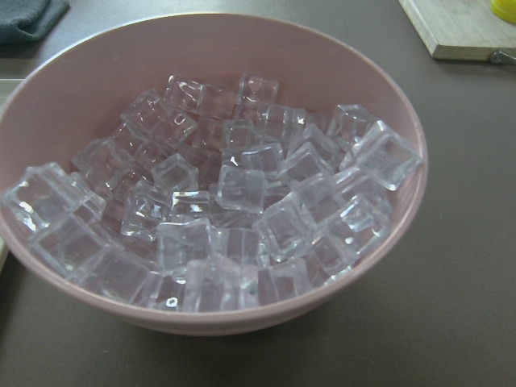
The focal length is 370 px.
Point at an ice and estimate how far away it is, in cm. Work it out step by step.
Location: (174, 175)
Edge pixels: (151, 172), (197, 172)
Apparent size = 197 - 151 = 46 px
Real size ≈ 2.8 cm
Distance = focal length · real size / apparent size = 370 · 2.8 / 46 = 22.5 cm
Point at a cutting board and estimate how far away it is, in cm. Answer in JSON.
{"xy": [461, 30], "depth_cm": 40.2}
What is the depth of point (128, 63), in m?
0.231
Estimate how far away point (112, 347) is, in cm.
20.5
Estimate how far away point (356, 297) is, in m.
0.229
